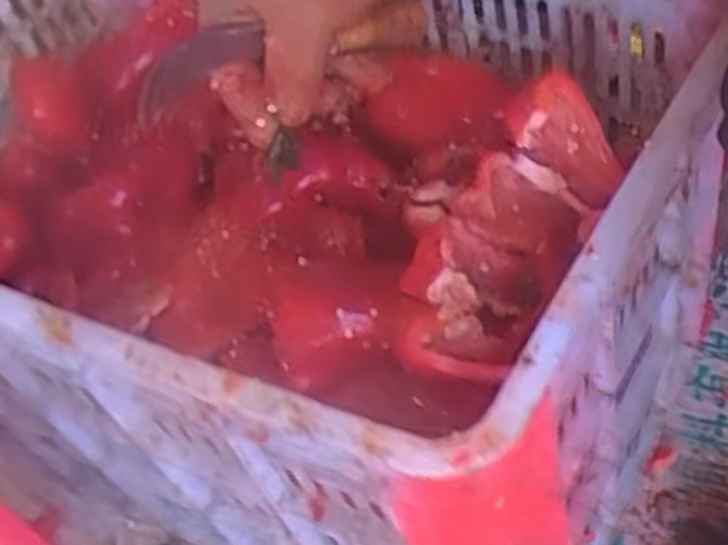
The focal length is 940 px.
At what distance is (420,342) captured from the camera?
471 millimetres

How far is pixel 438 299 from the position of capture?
1.631ft

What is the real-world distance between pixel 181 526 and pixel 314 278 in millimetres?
255

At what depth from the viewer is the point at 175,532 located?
2.355 feet

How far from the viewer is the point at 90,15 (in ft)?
2.638

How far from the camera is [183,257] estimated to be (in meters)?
0.649

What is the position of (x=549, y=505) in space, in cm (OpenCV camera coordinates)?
(9.2, 11.5, 45.1)

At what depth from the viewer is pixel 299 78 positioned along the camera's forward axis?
0.492 m

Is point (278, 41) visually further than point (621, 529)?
No

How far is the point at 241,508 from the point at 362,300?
147mm

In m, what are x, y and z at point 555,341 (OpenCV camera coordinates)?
(0.080, 0.028, 0.382)

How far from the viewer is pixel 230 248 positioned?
0.637m

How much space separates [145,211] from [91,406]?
141 millimetres

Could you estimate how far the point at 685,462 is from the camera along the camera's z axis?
0.633 m

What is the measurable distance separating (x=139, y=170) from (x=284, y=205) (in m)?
0.104

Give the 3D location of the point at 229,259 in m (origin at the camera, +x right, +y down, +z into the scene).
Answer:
(-0.079, -0.007, 0.636)

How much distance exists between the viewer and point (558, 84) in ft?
1.654

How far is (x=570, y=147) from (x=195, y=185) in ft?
0.887

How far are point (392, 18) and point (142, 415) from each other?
25.0 centimetres

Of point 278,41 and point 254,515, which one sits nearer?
point 278,41
